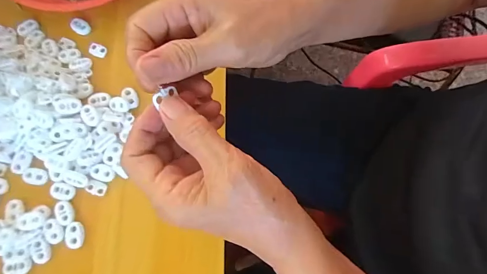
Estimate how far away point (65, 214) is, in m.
0.289
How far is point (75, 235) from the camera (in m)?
0.285
